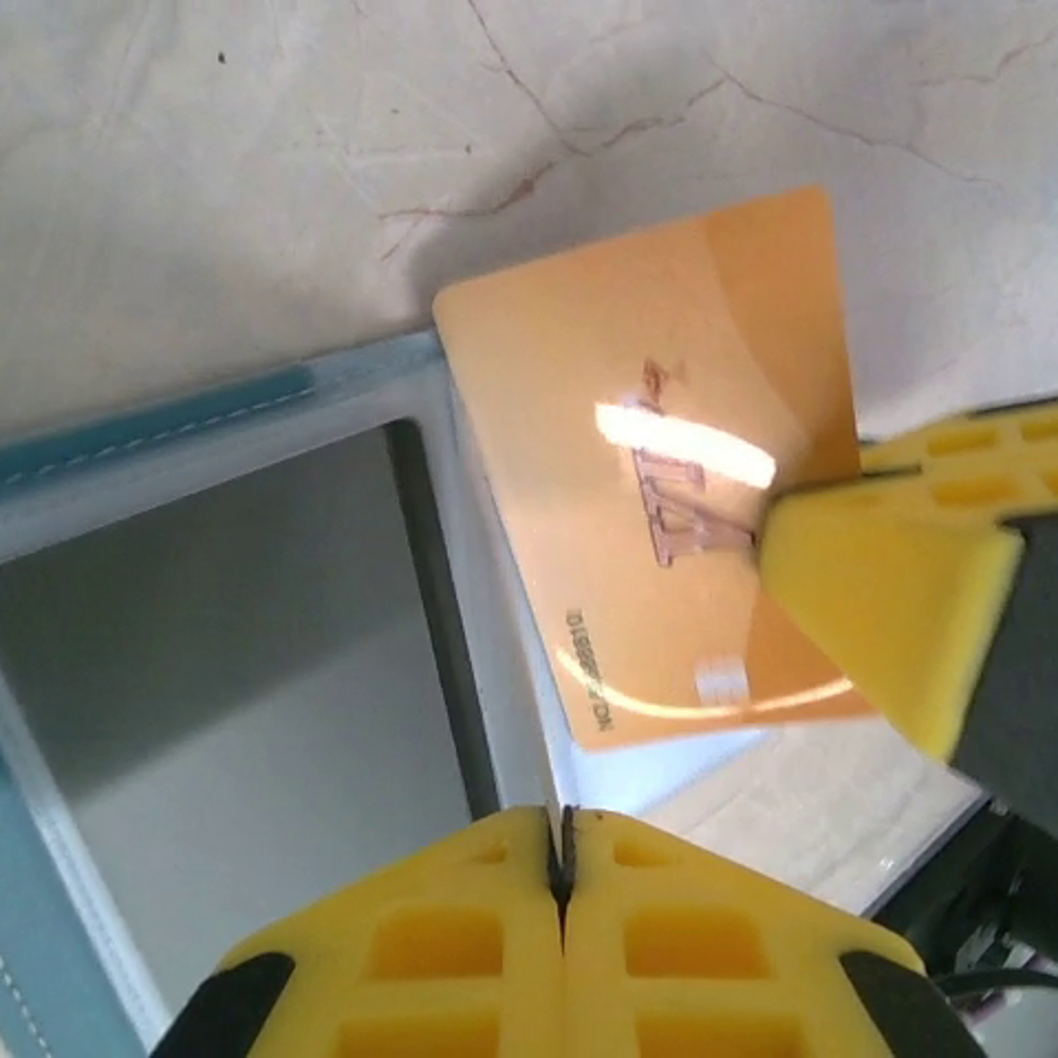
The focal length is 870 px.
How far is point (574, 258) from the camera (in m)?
0.115
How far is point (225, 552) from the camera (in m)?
0.111
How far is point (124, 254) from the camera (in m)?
0.095
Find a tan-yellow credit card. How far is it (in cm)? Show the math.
Position in the image: (651, 375)
Endpoints: (494, 496), (855, 448)
Apparent size = √((855 − 494)² + (496 − 448)²) = 364 px
Real size ≈ 5.4 cm
Depth = focal length × real size / apparent size = 870 × 5.4 / 364 = 12.9 cm
